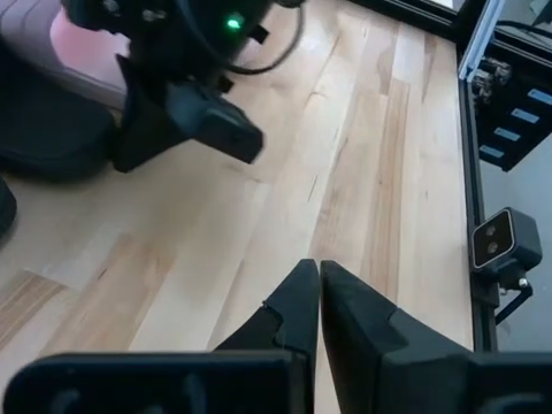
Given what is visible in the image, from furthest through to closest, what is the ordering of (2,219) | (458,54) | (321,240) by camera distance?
(458,54) > (321,240) > (2,219)

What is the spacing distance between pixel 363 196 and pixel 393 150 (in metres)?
0.083

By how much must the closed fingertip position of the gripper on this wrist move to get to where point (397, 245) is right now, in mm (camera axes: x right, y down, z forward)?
(92, 13, 210)

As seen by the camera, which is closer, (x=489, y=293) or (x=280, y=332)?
(x=280, y=332)

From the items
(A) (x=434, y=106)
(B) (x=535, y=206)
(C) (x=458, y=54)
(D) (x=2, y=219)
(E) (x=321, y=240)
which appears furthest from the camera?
(B) (x=535, y=206)

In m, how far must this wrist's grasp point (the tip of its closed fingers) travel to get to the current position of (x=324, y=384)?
0.160

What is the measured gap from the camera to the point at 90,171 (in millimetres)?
290

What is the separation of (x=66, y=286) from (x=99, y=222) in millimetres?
51

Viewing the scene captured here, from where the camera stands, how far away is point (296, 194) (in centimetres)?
32.6

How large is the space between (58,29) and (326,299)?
0.321 m

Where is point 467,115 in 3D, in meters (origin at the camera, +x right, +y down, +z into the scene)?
(0.246, -0.118, 0.471)

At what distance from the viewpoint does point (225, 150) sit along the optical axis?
21.0cm

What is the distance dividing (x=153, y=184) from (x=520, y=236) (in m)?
0.290

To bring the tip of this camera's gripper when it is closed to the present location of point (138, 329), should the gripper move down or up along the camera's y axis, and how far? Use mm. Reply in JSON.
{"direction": "down", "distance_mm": 56}

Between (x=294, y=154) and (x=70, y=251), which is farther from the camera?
(x=294, y=154)

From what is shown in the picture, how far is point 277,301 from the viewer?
76 millimetres

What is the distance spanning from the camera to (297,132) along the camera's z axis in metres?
0.374

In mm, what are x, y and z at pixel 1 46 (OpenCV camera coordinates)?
(-226, -133, 311)

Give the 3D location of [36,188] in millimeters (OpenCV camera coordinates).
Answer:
(-174, -14, 273)

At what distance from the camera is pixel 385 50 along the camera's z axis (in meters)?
0.520

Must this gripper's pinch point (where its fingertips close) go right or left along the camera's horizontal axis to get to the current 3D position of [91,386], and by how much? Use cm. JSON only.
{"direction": "left", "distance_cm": 3.0}

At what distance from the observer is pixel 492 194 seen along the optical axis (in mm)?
389

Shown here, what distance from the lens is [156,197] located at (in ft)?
0.959

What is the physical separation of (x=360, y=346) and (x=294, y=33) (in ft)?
1.604

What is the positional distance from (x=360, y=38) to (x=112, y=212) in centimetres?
41.8

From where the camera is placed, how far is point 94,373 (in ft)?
0.113
